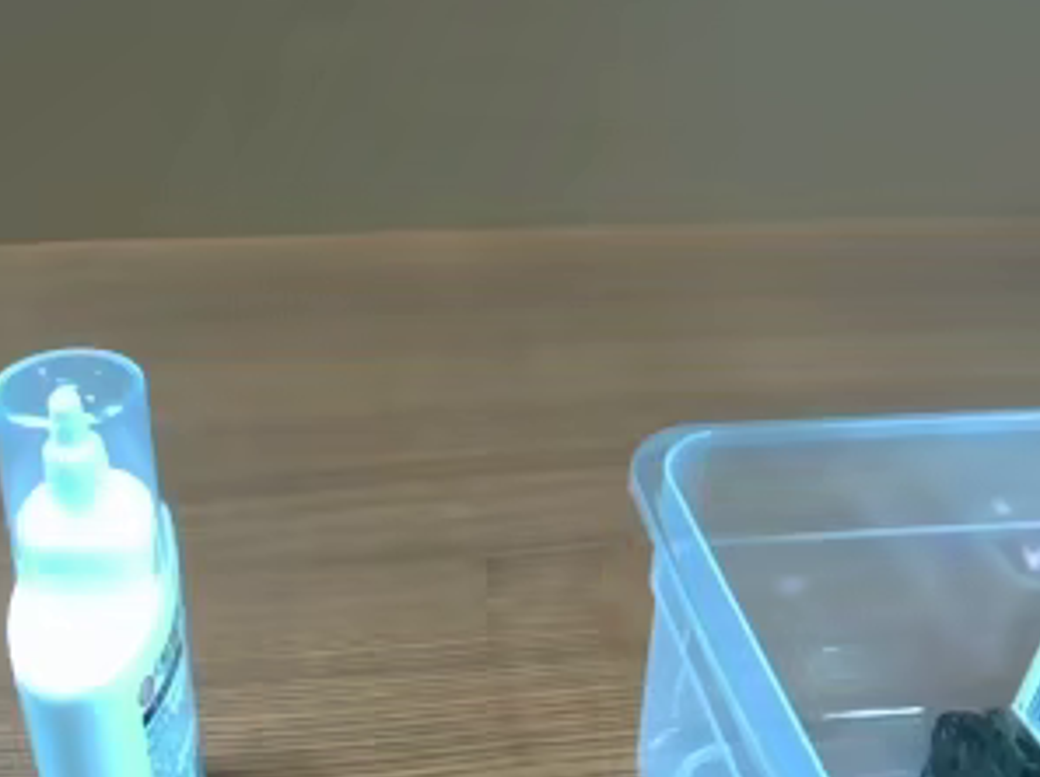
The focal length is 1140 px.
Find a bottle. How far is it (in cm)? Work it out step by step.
Location: (99, 680)
Edges: (12, 664), (186, 645)
Size in pixels = sqrt((186 - 12)^2 + (664 - 645)^2) = 175 px
True size ≈ 3.3 cm
Distance from the camera = focal length * true size / size in pixels = 1140 * 3.3 / 175 = 21.5 cm
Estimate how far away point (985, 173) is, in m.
0.62
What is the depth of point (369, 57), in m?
0.56
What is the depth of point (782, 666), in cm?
30.3
